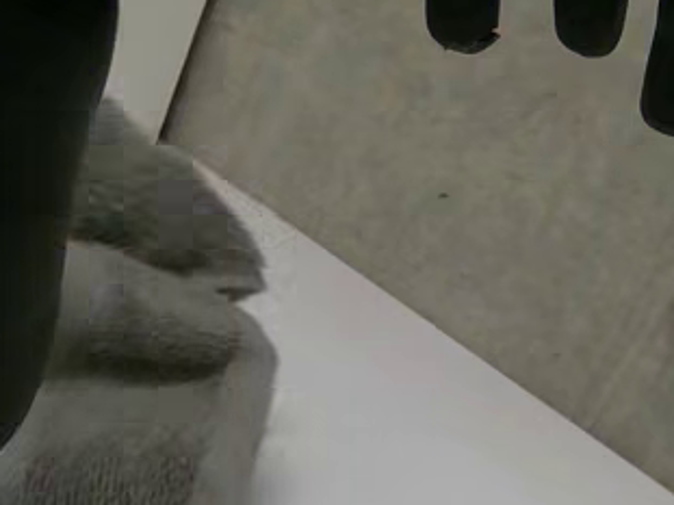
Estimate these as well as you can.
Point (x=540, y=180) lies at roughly 0.682 m from the camera.
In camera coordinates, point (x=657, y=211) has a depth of 0.618 m.
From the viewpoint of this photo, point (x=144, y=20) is 0.895 m away.
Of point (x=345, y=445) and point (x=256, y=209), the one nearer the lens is point (x=345, y=445).
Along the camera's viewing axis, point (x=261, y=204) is 0.873 m out.
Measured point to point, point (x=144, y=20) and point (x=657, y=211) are 0.543 m apart.
